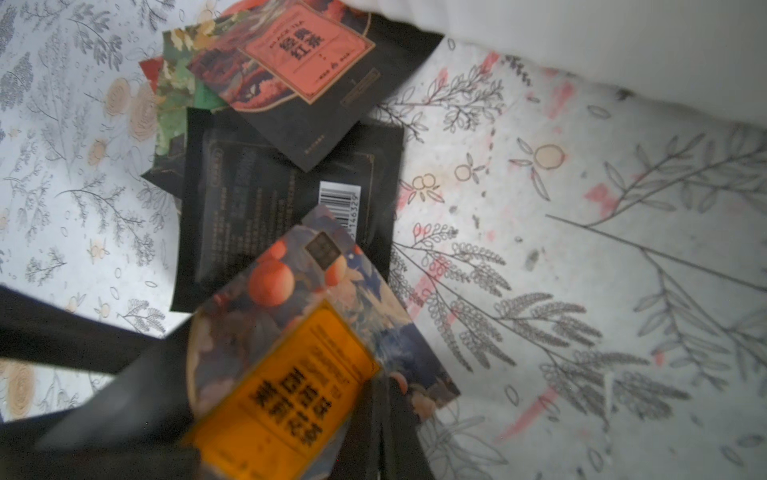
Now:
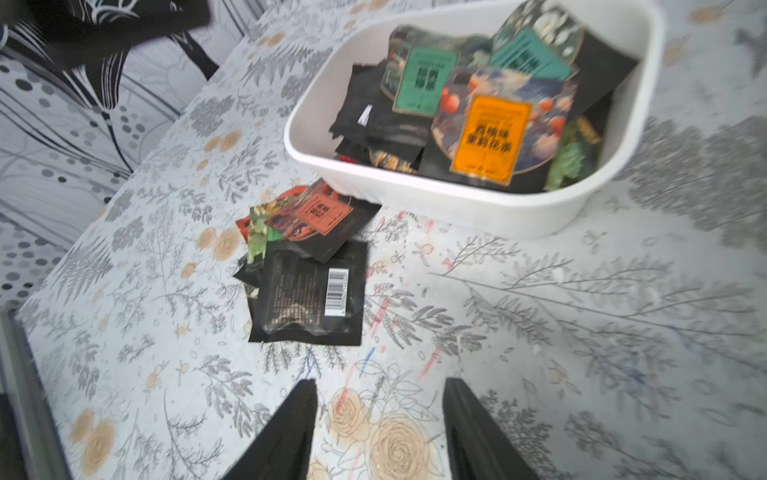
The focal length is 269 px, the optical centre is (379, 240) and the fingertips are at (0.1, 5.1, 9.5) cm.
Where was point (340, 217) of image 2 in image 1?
[345, 61]
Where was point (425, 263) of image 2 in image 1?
[540, 190]
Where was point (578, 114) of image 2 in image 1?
out of view
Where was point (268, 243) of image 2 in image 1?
[191, 114]
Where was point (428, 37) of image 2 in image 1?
out of view
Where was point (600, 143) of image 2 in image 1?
out of view
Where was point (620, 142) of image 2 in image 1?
out of view
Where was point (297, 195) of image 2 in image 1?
[256, 9]
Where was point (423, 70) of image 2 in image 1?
out of view
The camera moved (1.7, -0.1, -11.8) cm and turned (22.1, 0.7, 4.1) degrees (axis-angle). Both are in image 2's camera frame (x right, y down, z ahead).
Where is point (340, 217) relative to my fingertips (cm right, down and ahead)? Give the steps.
In image 1: (345, 61)
Lens distortion: small, but non-square pixels can throw off triangulation
Estimated depth ≈ 24.3 cm
Right of the camera ≈ -3.6 cm
Down from the camera ≈ -1.9 cm
From the fingertips = (right, down, depth) - fingertips = (-3.6, -1.9, 24.3) - (0.1, 5.1, 9.5) = (-3.7, -7.0, 14.8) cm
Between the fingers? no
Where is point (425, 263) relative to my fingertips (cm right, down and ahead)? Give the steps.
In image 1: (540, 190)
Lens distortion: small
Corrected for the turn = (540, 190) rotated by (-22.1, -0.7, -4.1) degrees = (535, 284)
Parallax in x = 535 - 425 = 110 px
Pixels from centre = 535 - 379 = 156 px
Depth = (focal length × move right - pixels from centre × move ahead) / parallax = (269 × 1.7 - 156 × (-11.8)) / 110 = (457.3 - (-1840.8)) / 110 = 2298.1 / 110 = 20.9 cm
Right of the camera = (x - centre x) × depth / focal length = (425 - 379) × 20.9 / 269 = 3.6 cm
Down from the camera = (y - centre y) × depth / focal length = (263 - 240) × 20.9 / 269 = 1.8 cm
From the fingertips = (right, down, depth) - fingertips = (3.6, 1.8, 20.9) - (0.1, 5.1, 9.5) = (3.5, -3.3, 11.4) cm
Between the fingers? no
